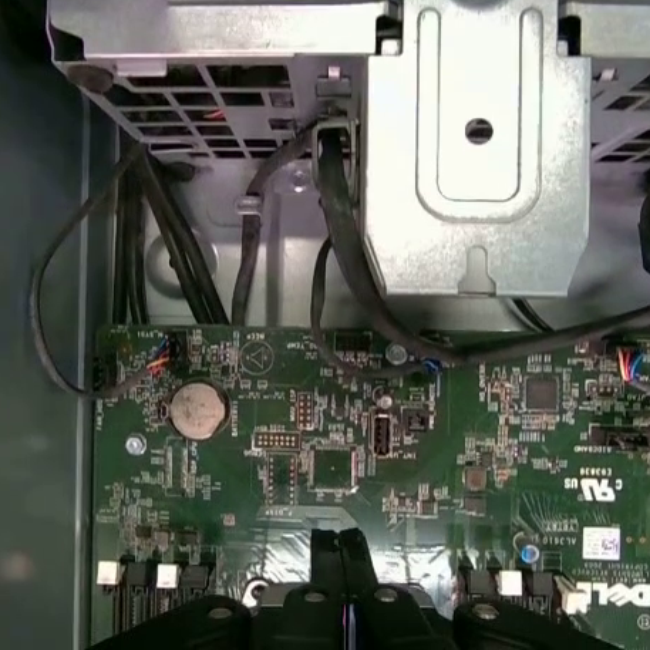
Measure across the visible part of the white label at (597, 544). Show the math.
Physical span ≈ 1.3 cm
Endpoints: (582, 544), (619, 544)
Span in pixels = 619 − 582 = 37 px
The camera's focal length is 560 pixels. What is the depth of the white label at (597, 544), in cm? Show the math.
Distance from the camera = focal length × physical span / span in pixels = 560 × 1.3 / 37 = 19.7 cm
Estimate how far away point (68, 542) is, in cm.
19.6
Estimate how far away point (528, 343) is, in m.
0.19
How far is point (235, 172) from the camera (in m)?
0.22
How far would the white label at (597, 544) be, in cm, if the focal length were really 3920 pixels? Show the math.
Distance from the camera = focal length × physical span / span in pixels = 3920 × 1.3 / 37 = 137.7 cm
